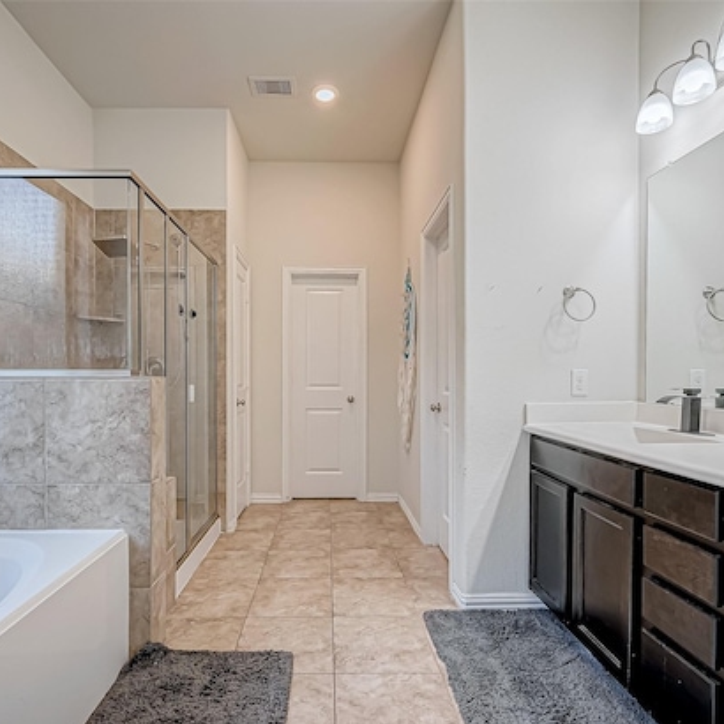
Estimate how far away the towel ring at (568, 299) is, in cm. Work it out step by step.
Opposite edges: (578, 286), (578, 322)
Physical size ≈ 16.6 cm
Size in pixels = 322 − 286 = 36 px
Focal length ≈ 560 px
Depth = focal length × physical size ÷ size in pixels = 560 × 16.6 ÷ 36 = 258.2 cm
